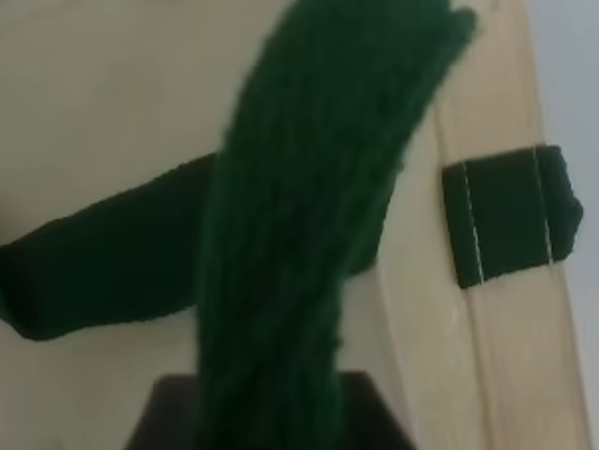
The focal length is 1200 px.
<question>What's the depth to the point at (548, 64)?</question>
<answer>The depth is 497 millimetres.</answer>
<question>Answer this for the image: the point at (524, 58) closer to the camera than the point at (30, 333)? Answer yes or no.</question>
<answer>no</answer>
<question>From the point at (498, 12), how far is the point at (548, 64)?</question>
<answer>They're about 31 millimetres apart.</answer>
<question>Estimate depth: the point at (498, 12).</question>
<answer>Roughly 488 millimetres from the viewpoint.</answer>
